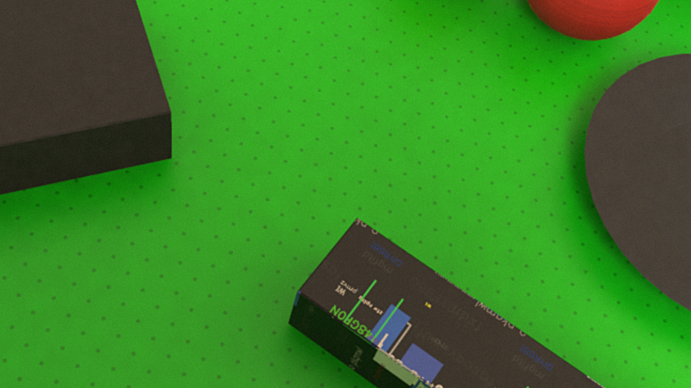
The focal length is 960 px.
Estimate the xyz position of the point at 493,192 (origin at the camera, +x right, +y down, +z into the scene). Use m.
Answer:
(0.077, -0.001, 0.499)

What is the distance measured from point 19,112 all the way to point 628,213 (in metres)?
0.302

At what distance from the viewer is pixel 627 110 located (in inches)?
20.56

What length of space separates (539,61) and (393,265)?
0.609 feet

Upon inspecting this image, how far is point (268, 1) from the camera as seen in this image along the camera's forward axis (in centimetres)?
53.8

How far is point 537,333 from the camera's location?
46.3 cm

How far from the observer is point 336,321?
16.14 inches

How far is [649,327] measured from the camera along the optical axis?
0.474 meters

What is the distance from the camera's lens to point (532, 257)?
1.586 feet

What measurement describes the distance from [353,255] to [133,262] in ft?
0.346

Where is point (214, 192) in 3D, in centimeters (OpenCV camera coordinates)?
(-6.5, -0.1, 47.3)

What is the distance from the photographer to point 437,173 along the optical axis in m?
0.499

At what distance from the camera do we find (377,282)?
0.420 metres

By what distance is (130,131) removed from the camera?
445mm

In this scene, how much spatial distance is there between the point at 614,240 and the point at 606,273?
21 mm

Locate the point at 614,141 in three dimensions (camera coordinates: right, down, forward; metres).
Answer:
(0.143, -0.028, 0.511)
